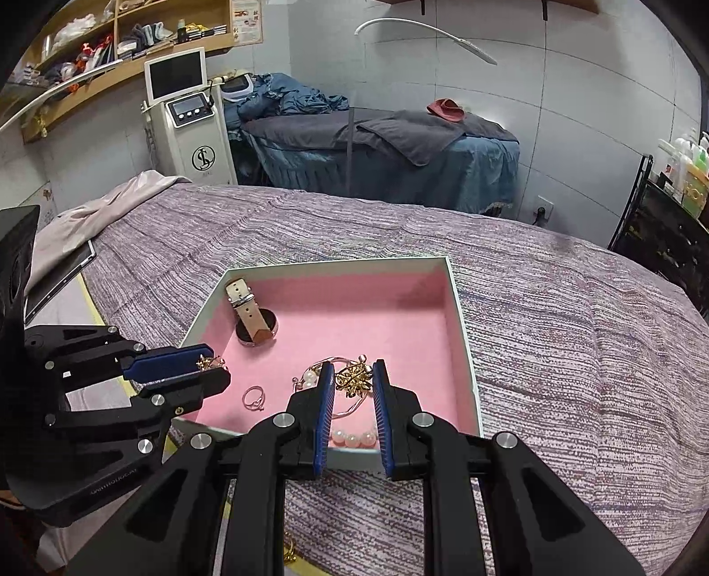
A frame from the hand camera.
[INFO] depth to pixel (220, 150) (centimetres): 121.6
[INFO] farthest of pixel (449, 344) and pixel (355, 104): pixel (355, 104)
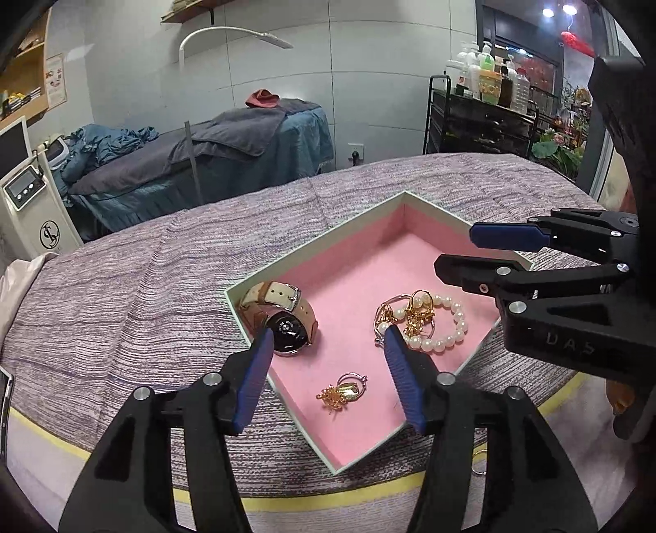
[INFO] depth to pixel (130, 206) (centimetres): 86.6
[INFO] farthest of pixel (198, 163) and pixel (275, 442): pixel (198, 163)
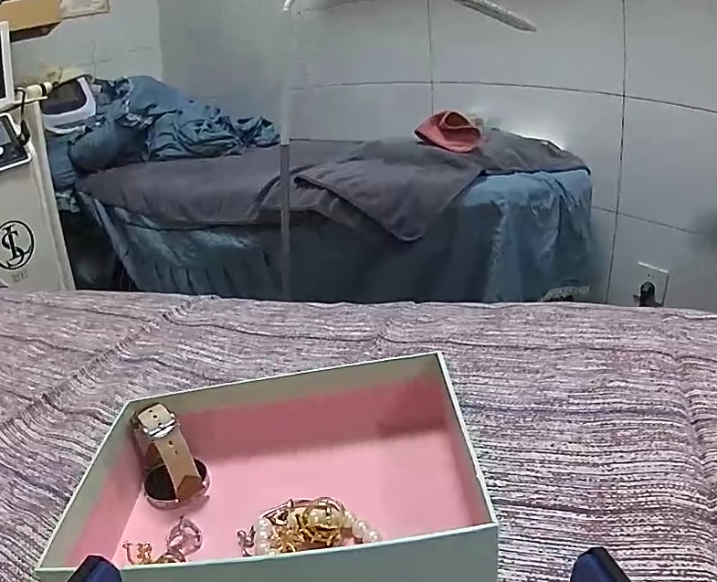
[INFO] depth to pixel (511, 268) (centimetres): 96.7
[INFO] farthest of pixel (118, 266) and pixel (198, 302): pixel (118, 266)
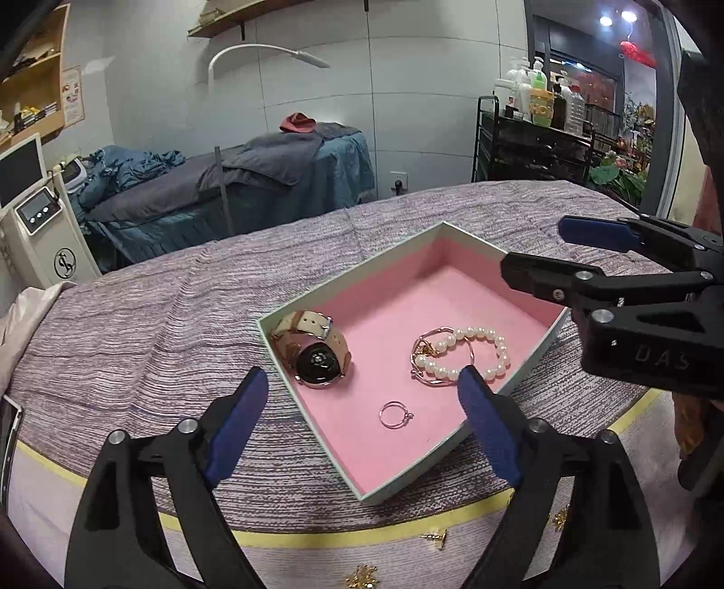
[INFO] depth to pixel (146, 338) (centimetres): 24.5
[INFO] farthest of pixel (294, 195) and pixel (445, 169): pixel (445, 169)
